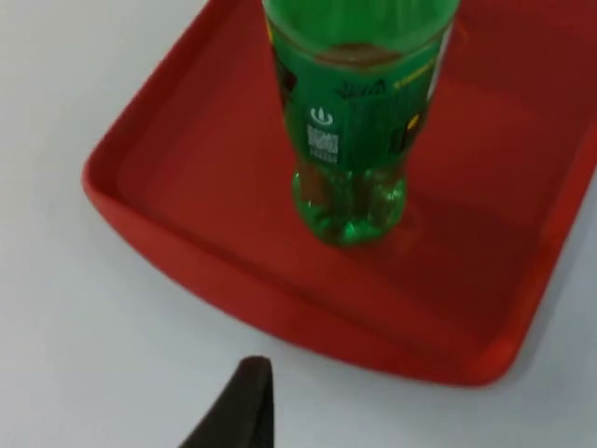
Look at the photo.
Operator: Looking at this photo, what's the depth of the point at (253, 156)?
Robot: 339 millimeters
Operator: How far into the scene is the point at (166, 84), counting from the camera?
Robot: 354 millimeters
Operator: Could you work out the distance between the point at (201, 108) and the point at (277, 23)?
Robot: 194 millimeters
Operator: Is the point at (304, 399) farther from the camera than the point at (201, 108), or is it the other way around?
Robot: the point at (201, 108)
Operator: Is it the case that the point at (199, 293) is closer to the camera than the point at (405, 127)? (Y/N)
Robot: N
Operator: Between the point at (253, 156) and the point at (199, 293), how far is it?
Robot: 91 millimeters
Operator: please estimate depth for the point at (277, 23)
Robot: 169 millimeters
